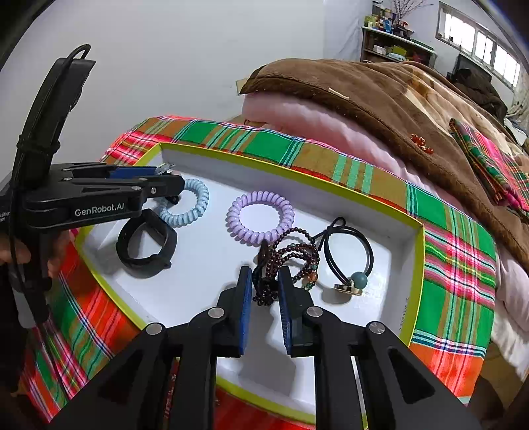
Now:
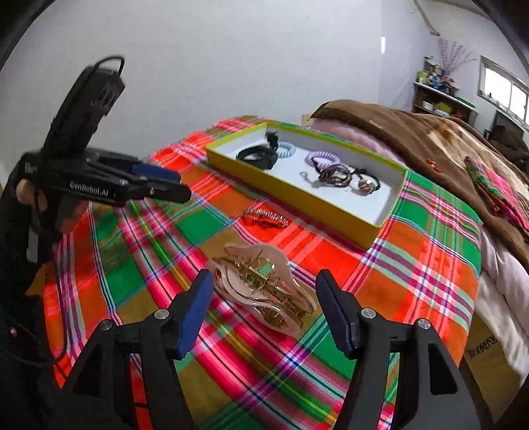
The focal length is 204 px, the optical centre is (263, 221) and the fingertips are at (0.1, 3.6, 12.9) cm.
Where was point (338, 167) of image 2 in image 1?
[292, 248]
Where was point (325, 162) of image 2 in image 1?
[264, 222]
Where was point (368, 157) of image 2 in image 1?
[340, 197]
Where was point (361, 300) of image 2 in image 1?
out of view
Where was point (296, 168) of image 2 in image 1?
[212, 256]
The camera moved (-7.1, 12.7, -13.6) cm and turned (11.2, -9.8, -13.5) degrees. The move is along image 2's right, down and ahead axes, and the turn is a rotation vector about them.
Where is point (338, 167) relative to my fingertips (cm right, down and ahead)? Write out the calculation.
Same point in image 1: (292, 248)
Lens distortion: small
Corrected for the turn = (292, 248) rotated by (-11.2, 9.8, 13.5) degrees = (318, 303)
Shift in y = 303 - 167 = 136 px
Pixels from centre = 303 - 221 = 82 px
Depth = (focal length × move down - pixels from centre × move ahead) / shift = (204 × 12.7 - 82 × (-13.6)) / 136 = (2590.8 - (-1115.2)) / 136 = 3706 / 136 = 27.2 cm
Right of the camera ≈ 10.9 cm
Down from the camera ≈ -7.8 cm
From the fingertips = (right, down, depth) - fingertips = (10.9, -7.8, 27.2) - (0.1, 3.6, 12.9) = (10.8, -11.4, 14.3) cm
Between the fingers? no
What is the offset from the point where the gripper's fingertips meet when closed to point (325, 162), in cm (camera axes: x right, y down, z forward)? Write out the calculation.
Same point in image 1: (264, 222)
Lens distortion: small
Corrected for the turn = (264, 222) rotated by (-11.2, 9.8, 13.5) degrees = (294, 267)
Shift in y = 267 - 162 = 105 px
Pixels from centre = 267 - 221 = 46 px
Depth = (focal length × move down - pixels from centre × move ahead) / shift = (204 × 12.7 - 46 × (-13.6)) / 105 = (2590.8 - (-625.6)) / 105 = 3216.4 / 105 = 30.6 cm
Right of the camera ≈ 9.9 cm
Down from the camera ≈ -9.5 cm
From the fingertips = (right, down, depth) - fingertips = (9.9, -9.5, 30.6) - (0.1, 3.6, 12.9) = (9.8, -13.1, 17.7) cm
Between the fingers? no
